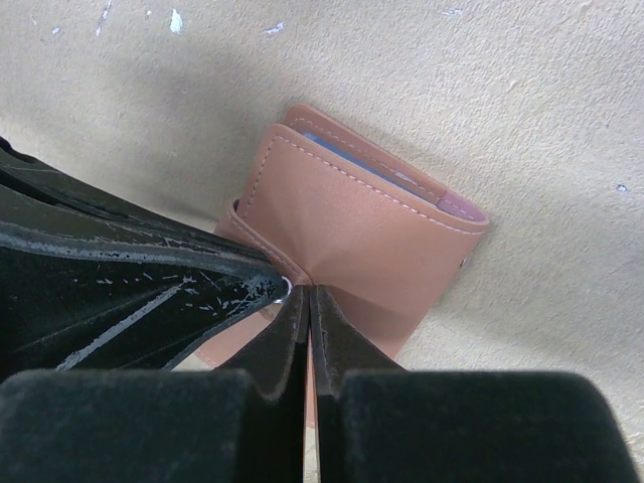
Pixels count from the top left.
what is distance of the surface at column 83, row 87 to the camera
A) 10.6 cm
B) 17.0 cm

B

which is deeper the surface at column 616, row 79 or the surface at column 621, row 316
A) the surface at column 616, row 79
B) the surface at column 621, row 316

B

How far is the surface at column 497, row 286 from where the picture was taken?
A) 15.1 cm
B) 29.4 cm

A

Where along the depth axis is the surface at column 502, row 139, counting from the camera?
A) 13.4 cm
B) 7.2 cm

A

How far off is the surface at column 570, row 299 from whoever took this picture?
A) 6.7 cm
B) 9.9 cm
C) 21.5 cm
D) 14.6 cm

D

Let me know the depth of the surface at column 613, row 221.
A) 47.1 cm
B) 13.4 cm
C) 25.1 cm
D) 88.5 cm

B

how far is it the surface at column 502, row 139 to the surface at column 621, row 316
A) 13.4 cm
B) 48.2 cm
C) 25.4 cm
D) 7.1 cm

D

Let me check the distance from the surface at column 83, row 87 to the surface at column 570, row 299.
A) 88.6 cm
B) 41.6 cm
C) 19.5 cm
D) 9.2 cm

C

